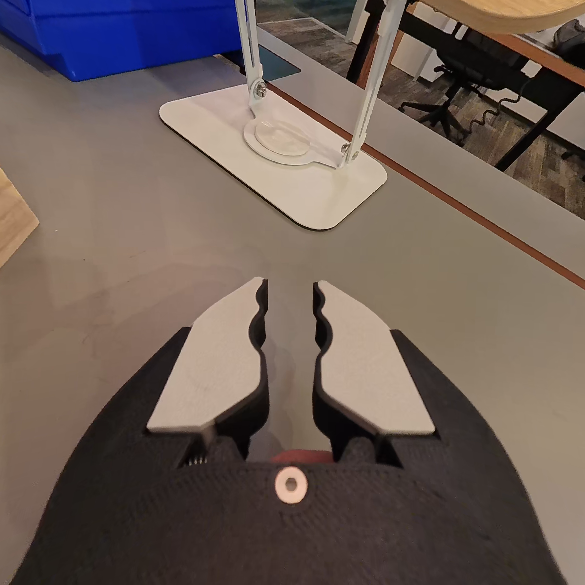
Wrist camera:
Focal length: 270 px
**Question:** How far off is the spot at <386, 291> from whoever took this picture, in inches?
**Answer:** 9

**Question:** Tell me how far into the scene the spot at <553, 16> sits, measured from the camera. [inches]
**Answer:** 5

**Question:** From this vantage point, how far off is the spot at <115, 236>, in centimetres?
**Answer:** 19

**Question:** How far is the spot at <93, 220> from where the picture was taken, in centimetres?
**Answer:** 19

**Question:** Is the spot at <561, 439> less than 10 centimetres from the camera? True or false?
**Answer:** False

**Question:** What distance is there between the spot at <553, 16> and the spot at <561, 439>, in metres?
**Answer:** 0.25

